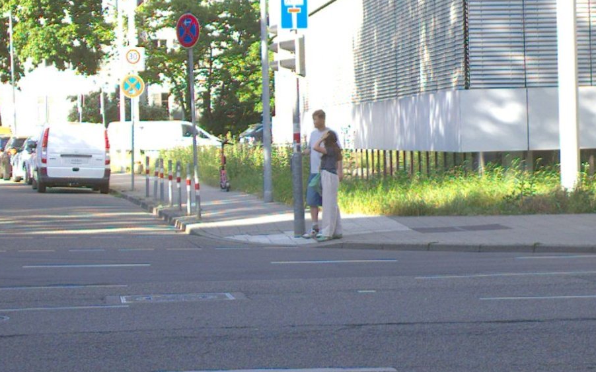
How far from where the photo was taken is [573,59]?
42.3 m

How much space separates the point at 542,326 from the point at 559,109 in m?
25.7

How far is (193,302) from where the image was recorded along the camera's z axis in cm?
1964

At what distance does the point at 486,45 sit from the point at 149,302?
76.3ft

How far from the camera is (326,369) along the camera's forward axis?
45.9 ft

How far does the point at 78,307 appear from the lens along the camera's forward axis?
19228mm

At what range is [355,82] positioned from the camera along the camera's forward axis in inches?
2617

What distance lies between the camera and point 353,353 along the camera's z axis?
15119 mm

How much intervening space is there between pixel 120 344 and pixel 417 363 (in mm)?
2547

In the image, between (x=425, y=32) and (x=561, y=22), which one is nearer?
(x=561, y=22)

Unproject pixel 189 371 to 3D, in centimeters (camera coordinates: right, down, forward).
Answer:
(-67, 114, 1403)

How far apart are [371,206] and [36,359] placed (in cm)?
2271

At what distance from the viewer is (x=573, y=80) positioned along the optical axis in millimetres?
42245

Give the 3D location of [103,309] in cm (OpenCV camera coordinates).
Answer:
(-164, 103, 1915)

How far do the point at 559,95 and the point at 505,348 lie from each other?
27347 millimetres

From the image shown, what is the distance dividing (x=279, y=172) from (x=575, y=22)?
11382 millimetres

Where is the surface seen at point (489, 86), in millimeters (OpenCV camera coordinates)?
(3558, -1829, 41984)

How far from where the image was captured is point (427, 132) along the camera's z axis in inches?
1952

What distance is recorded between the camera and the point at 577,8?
42.3 metres
